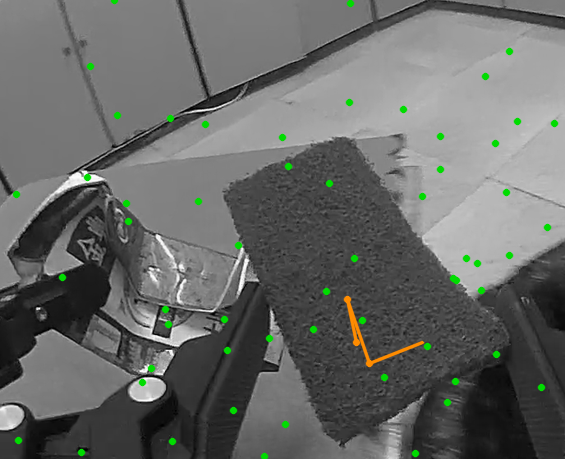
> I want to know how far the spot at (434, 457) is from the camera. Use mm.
233 millimetres
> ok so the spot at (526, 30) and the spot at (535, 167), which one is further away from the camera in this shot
The spot at (526, 30)
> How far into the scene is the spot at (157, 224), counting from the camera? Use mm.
507 millimetres
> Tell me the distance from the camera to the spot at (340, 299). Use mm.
119 millimetres
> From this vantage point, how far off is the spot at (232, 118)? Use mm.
1924 millimetres
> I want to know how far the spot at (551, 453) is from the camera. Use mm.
67 millimetres
